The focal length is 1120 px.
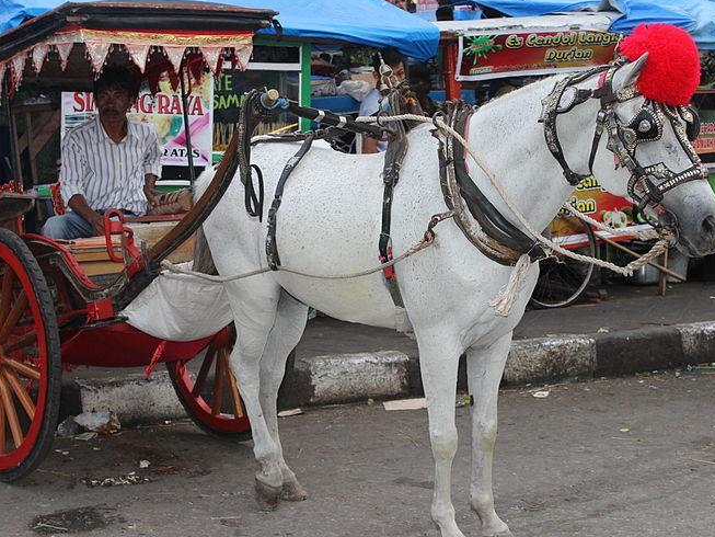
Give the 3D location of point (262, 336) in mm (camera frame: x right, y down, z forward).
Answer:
(-413, 297, 4863)

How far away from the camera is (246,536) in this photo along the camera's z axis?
14.6ft

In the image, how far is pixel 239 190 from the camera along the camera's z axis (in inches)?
190

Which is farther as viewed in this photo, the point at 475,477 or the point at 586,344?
the point at 586,344

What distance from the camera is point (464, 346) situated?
4.12 metres

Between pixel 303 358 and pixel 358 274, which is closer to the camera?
pixel 358 274

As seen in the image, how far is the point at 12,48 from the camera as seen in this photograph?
497cm

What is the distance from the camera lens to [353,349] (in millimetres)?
7408

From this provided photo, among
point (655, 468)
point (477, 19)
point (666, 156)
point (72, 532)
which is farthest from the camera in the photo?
point (477, 19)

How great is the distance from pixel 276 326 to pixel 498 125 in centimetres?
154

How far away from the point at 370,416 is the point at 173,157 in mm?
3502

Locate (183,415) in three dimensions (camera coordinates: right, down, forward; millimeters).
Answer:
(-975, 825, 6270)

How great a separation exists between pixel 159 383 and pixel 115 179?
45.2 inches

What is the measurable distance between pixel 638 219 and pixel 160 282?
5805 millimetres

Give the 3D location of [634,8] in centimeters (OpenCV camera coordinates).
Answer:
(254, -238, 1035)

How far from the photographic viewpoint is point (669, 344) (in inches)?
304

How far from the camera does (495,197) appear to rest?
4.02 m

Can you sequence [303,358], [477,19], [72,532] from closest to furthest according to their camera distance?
[72,532]
[303,358]
[477,19]

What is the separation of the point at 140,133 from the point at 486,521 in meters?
3.03

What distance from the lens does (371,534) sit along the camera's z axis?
445 cm

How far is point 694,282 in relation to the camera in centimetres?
1051

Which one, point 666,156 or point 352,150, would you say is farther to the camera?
point 352,150

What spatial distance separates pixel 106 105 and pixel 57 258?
4.03 ft
